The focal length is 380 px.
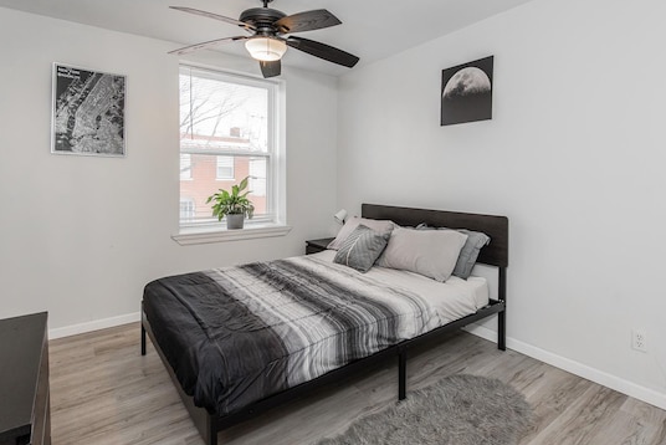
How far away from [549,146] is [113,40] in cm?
351

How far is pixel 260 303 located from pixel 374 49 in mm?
2621

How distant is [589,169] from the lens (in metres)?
2.38

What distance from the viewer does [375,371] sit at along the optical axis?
258cm

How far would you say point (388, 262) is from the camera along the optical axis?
3.03m

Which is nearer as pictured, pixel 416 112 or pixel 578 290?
pixel 578 290

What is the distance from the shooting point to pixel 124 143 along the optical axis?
3343 mm

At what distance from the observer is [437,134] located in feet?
11.0

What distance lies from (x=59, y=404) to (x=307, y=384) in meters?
1.50

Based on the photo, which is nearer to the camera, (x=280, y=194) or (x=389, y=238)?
(x=389, y=238)

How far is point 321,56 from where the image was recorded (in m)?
2.54

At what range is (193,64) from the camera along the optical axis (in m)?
3.62

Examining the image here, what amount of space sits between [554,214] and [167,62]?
343cm

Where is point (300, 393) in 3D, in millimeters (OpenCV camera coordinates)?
(-153, 806, 1841)

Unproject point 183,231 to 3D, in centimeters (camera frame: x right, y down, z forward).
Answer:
(-144, 9, 379)

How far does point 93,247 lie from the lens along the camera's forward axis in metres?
3.30

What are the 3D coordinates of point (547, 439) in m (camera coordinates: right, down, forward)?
(1.07, 1.08, 1.89)

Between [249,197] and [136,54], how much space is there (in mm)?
1672

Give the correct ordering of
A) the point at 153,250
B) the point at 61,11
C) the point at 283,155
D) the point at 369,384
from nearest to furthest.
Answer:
the point at 369,384, the point at 61,11, the point at 153,250, the point at 283,155

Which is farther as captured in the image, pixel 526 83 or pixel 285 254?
pixel 285 254

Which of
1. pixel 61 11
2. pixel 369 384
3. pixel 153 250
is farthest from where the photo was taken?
pixel 153 250

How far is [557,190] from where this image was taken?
255cm

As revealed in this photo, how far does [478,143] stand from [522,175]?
1.50 feet
